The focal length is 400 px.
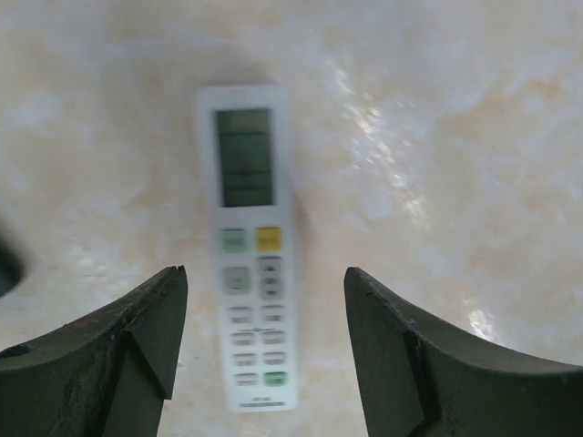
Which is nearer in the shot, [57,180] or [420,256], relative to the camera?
[57,180]

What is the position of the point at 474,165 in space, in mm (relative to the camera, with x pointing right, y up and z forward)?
(80, 23, 177)

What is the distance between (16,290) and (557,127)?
10.15 inches

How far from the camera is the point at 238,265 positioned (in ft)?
0.543

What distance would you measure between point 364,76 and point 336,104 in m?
0.016

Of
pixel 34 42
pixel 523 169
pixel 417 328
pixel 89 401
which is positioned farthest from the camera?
pixel 523 169

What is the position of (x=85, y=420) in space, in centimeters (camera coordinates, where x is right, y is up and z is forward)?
(-3.6, -3.5, 6.7)

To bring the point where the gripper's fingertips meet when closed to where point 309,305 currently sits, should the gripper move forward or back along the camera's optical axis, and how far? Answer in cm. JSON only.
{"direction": "forward", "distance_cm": 4.5}

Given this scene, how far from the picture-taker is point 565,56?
166 mm

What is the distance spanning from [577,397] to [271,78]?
14.5 cm

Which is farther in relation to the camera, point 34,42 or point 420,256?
point 420,256

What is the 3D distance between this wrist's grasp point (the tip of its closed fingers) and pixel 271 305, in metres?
0.029

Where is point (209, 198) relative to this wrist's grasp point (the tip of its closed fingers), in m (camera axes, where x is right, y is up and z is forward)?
(-0.022, 0.030, 0.007)

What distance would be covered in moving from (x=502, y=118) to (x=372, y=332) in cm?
11.8

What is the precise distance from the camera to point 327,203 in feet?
0.584

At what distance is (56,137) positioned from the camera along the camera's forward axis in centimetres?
16.1

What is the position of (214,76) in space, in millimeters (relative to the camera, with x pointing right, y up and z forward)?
(-31, 57, 158)

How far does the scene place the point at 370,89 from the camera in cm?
16.4

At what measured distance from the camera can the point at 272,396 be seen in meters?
0.187

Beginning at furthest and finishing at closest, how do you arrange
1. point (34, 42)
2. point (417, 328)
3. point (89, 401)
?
point (34, 42) > point (417, 328) > point (89, 401)

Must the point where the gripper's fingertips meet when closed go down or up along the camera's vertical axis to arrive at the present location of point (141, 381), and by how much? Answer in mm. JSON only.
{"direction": "down", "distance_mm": 19}

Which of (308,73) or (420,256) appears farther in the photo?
(420,256)

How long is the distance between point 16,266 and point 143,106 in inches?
3.83

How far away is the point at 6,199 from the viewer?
0.168 metres

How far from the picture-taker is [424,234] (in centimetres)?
18.6

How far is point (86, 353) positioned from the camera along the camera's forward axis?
70 mm

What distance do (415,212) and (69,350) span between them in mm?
151
